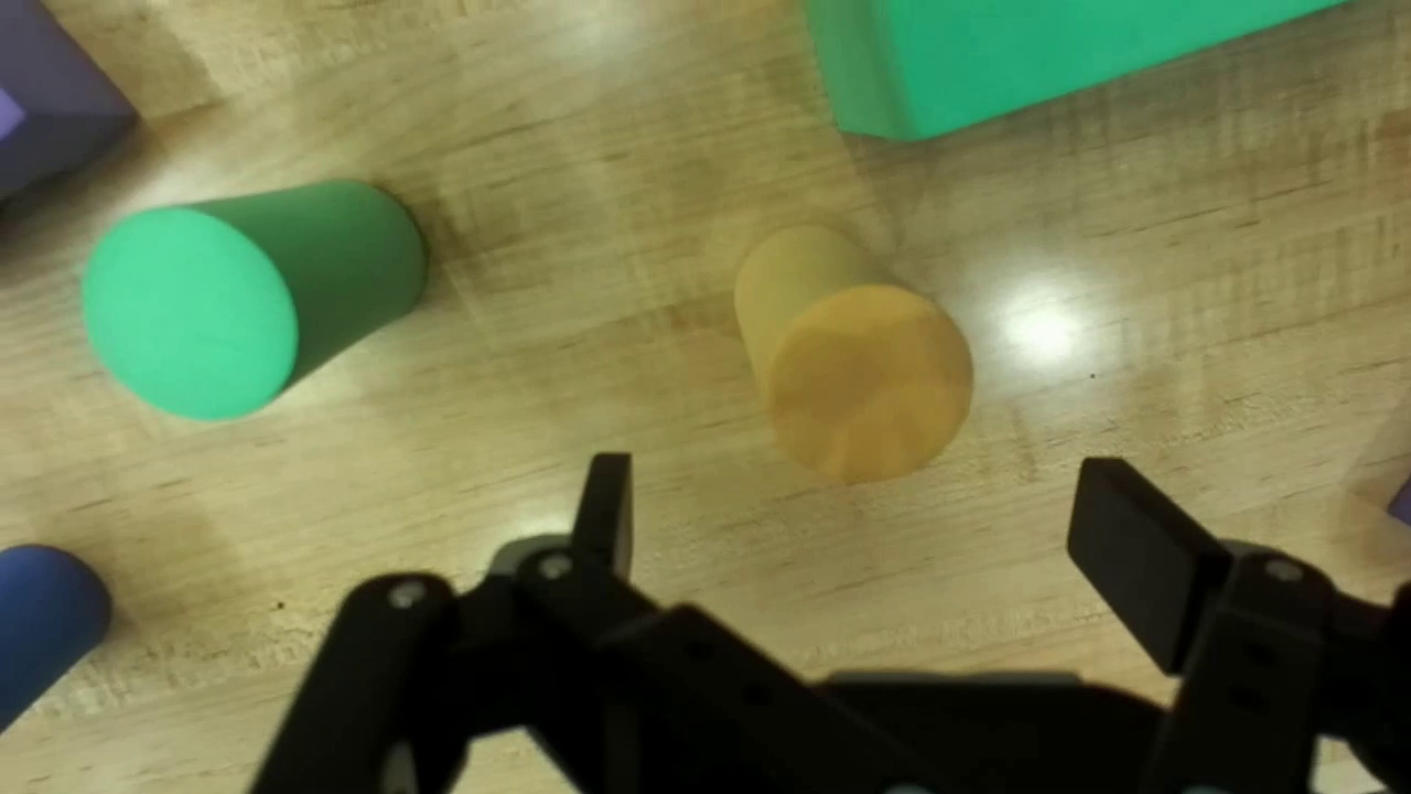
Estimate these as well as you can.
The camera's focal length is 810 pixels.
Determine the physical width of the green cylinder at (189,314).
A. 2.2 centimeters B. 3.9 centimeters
B
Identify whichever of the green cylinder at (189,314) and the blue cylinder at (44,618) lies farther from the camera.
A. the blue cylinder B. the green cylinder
A
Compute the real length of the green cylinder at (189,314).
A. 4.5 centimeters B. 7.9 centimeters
B
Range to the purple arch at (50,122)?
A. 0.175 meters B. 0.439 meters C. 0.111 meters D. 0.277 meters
A
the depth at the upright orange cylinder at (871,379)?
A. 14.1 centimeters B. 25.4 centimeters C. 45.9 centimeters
A
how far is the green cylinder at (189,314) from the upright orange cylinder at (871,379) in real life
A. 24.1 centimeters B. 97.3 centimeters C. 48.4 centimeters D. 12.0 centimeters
D
